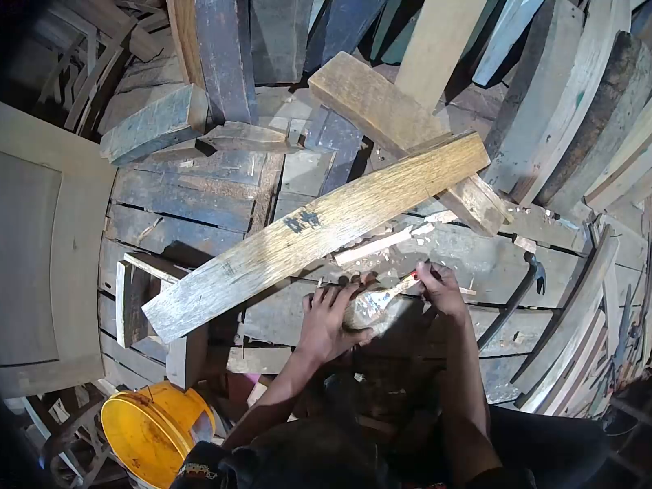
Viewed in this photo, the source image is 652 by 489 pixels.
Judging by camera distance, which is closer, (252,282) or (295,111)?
(252,282)

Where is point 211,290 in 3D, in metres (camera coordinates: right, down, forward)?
(-0.191, 0.075, 0.379)

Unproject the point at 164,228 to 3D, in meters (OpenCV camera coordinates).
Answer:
(-0.421, -0.040, 0.550)

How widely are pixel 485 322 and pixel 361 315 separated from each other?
347 mm

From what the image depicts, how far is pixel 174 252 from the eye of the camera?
1.804ft

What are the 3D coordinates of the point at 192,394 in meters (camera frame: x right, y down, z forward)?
(-0.366, 0.390, 0.508)

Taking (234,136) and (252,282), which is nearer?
(252,282)

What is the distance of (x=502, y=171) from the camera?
16.39 inches

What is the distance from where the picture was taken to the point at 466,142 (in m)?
0.396

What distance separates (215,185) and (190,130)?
15.5cm

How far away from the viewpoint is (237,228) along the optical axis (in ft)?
1.789

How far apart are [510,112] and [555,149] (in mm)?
134

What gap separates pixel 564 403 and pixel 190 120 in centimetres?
149.2

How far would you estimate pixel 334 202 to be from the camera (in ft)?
1.269

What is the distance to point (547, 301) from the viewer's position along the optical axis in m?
0.516

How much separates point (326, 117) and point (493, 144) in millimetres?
370

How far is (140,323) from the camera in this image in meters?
0.483

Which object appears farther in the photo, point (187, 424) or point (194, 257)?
point (194, 257)

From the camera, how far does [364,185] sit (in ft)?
1.279

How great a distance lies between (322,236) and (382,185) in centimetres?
12.7

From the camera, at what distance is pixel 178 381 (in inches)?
16.34
